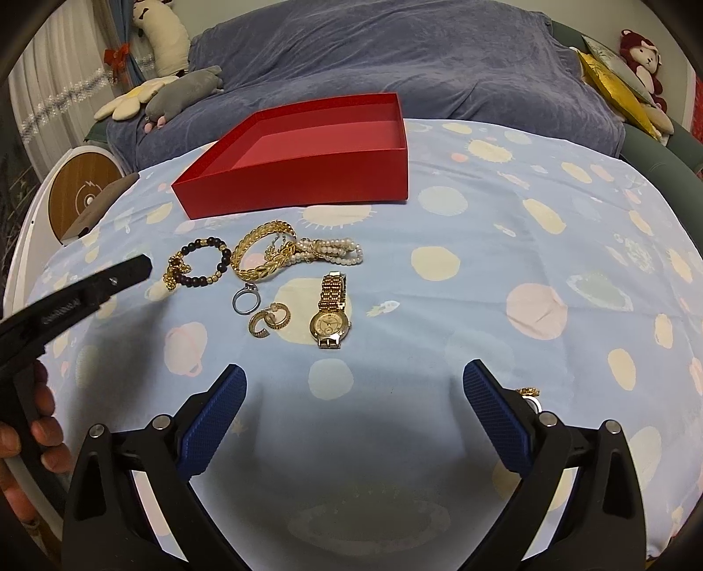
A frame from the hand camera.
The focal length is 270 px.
Operator: Depth reading at the spot at (302,443) (mm)? Format: JSON
Robot: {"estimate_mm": 118}
Operator: Is the spot at (224,294) at a shallower depth than the spot at (154,393)? Format: JSON
Robot: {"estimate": false}
Operator: How far is the spot at (239,186) beyond the spot at (378,490) as seen from the camera (mm)? Format: JSON
Robot: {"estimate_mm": 127}
Operator: Next: the spot at (196,277) or the spot at (190,92), which is closer to the camera? Format: JSON
Robot: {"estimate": "spot at (196,277)"}
